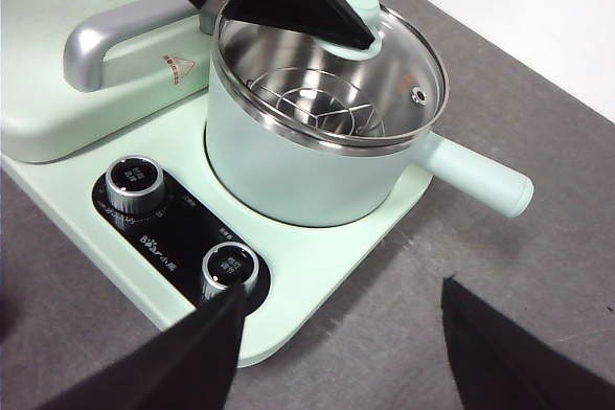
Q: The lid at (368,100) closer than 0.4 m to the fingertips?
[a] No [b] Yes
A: b
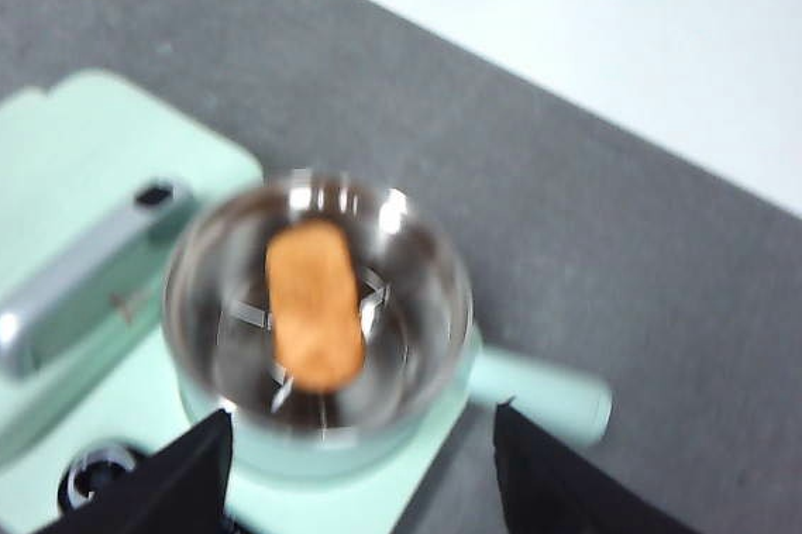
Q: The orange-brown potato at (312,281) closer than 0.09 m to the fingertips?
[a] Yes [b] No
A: b
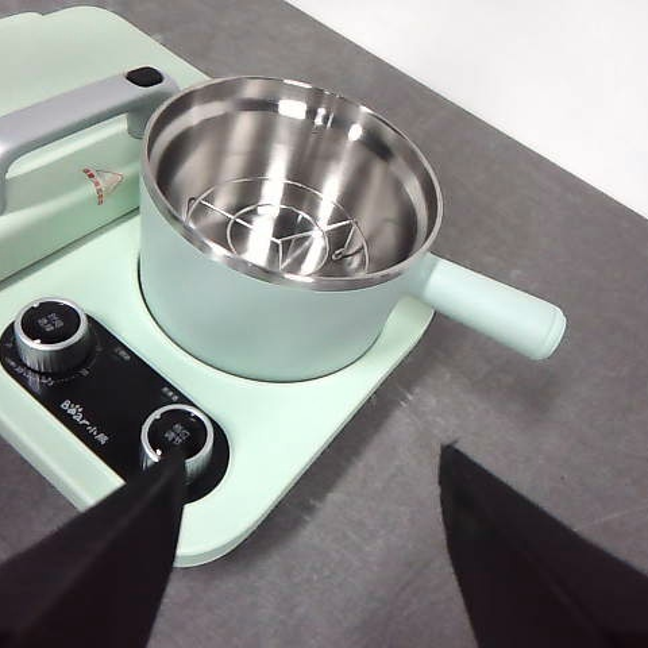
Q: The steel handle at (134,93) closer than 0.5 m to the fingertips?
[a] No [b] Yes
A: b
